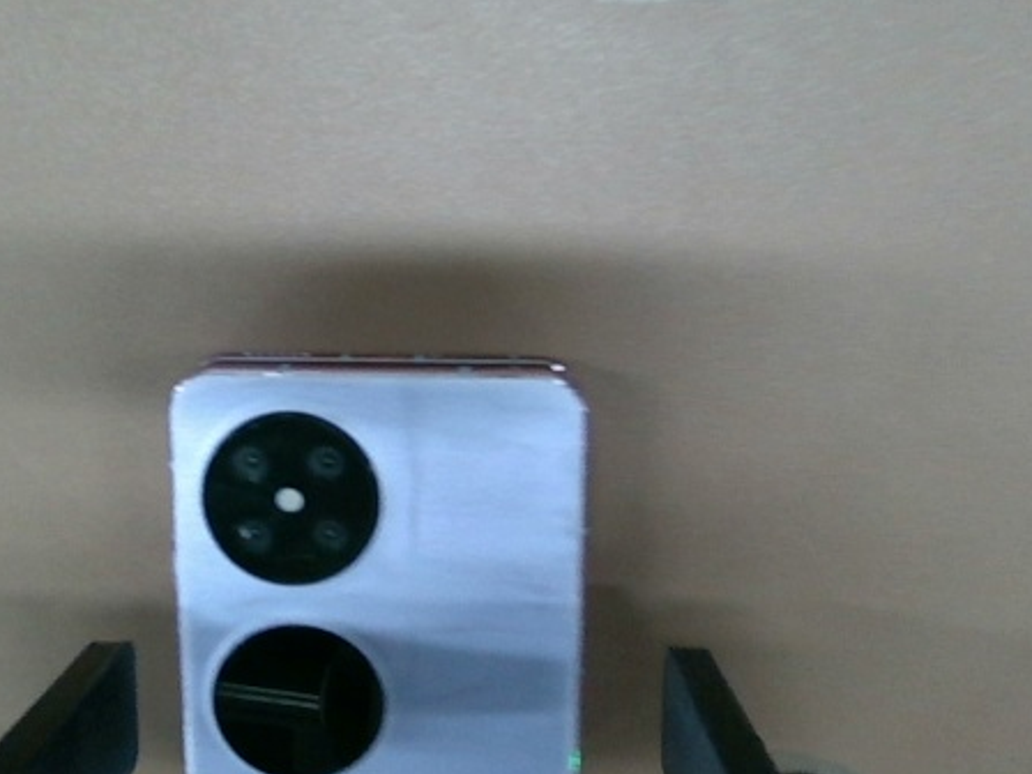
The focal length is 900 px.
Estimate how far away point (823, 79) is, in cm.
15.9
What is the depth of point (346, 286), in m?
0.168
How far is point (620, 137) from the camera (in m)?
0.162
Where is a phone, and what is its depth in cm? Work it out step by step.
Location: (383, 507)
Opposite edges: (176, 577), (581, 582)
Apparent span = √((581 - 176)² + (582 - 577)²) = 405 px
Actual span ≈ 7.2 cm
Distance from the camera = focal length · actual span / apparent span = 900 · 7.2 / 405 = 16.0 cm
